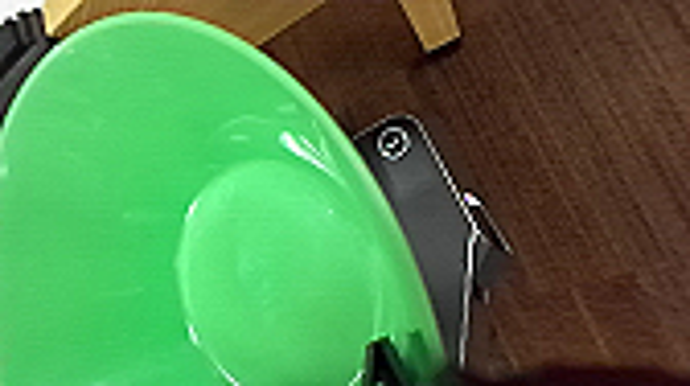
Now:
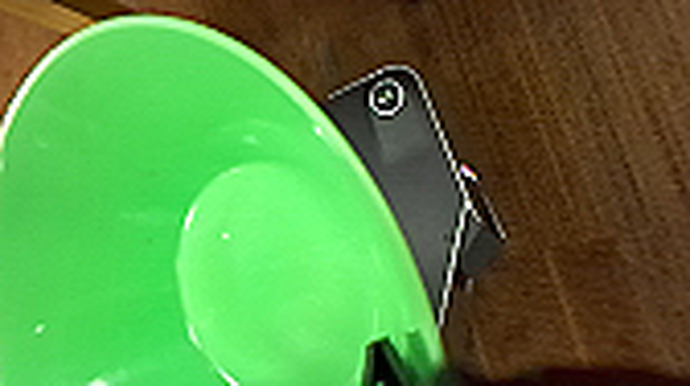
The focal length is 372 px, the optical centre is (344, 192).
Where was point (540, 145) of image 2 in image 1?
[553, 192]
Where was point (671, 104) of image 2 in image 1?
[670, 149]
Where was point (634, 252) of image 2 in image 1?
[655, 284]
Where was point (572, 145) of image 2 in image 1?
[584, 190]
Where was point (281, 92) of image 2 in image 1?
moved
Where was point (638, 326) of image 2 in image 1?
[667, 352]
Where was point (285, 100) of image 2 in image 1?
moved
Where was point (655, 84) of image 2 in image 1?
[652, 131]
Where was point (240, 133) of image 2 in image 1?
moved
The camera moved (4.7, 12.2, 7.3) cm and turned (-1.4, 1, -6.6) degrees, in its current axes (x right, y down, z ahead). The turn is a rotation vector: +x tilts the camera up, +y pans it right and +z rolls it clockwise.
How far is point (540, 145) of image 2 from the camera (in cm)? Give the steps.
In image 1: (553, 192)
Lens distortion: small
With the camera's turn undone = (553, 192) rotated by (1.4, -1, 6.6) degrees = (544, 206)
Disparity in y = 206 − 145 = 61 px
Pixels from centre = 206 − 192 = 14 px
Depth = (focal length × move down − pixels from centre × move ahead) ÷ disparity = (372 × 12.2 − 14 × 7.3) ÷ 61 = (4538.4 − 102.2) ÷ 61 = 4436.2 ÷ 61 = 72.7 cm
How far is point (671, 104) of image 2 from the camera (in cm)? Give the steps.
In image 1: (670, 149)
Lens distortion: small
With the camera's turn undone = (670, 149) rotated by (1.4, -1, 6.6) degrees = (663, 177)
Disparity in y = 177 − 104 = 73 px
Pixels from centre = 177 − 192 = -15 px
Depth = (focal length × move down − pixels from centre × move ahead) ÷ disparity = (372 × 12.2 − (-15) × 7.3) ÷ 73 = (4538.4 − (-109.5)) ÷ 73 = 4647.9 ÷ 73 = 63.7 cm
